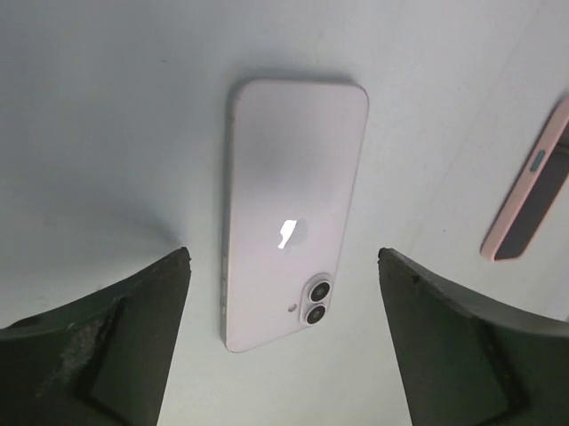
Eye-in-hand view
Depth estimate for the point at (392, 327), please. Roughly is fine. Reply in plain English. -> The point at (392, 327) sits 13 centimeters from the camera.
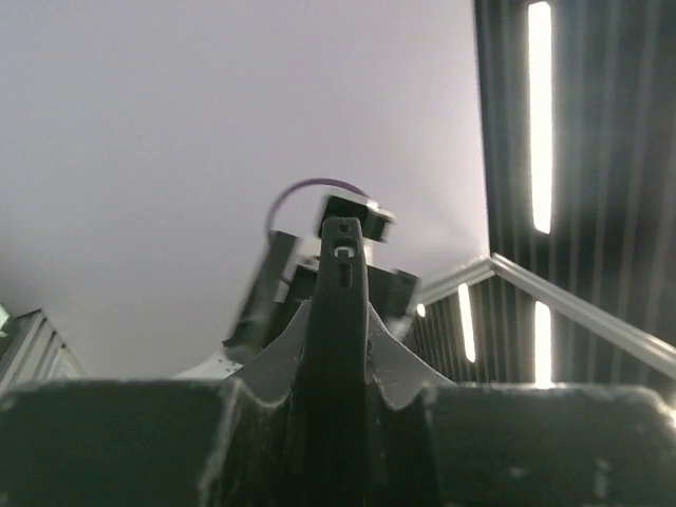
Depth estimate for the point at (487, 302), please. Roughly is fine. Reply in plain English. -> The point at (487, 302) sits 329 centimeters from the camera.
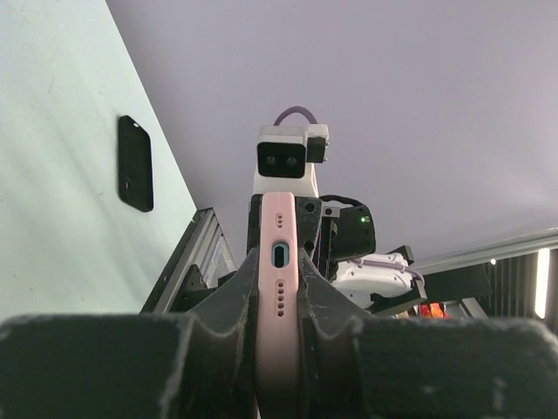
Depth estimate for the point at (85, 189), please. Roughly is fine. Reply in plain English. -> The point at (85, 189) sits 43 centimeters from the camera.
